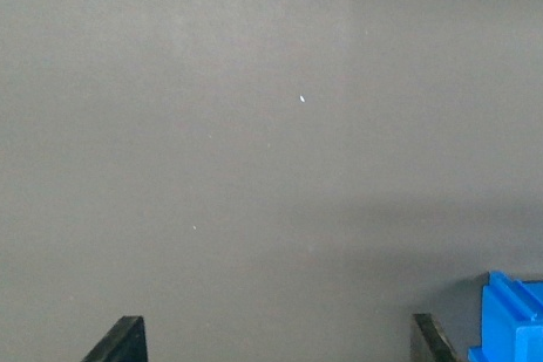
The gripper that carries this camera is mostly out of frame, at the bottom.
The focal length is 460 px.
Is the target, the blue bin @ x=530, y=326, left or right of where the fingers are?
Right.
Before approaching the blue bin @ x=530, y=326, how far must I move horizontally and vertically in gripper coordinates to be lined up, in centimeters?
25 cm to the right, 13 cm down.
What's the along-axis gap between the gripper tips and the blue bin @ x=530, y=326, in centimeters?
Around 32 cm.
